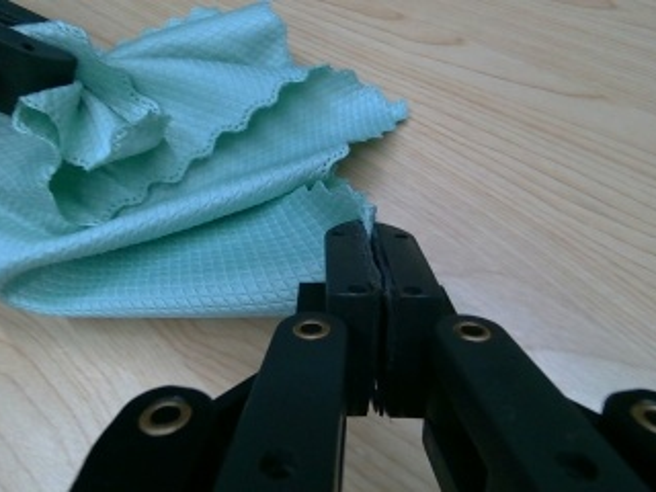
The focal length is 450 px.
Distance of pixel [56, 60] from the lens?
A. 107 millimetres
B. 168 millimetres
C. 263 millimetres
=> A.
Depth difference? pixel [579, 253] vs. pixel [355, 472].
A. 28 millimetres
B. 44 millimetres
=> A.
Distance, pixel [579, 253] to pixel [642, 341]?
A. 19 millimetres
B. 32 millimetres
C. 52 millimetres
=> B.
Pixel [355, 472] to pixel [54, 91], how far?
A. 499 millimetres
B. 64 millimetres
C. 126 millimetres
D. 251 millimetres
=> C.
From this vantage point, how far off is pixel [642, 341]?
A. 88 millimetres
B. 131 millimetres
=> B.
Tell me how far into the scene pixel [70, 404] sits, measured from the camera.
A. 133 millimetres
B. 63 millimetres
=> A.
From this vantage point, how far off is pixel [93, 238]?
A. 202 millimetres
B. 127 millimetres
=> B.
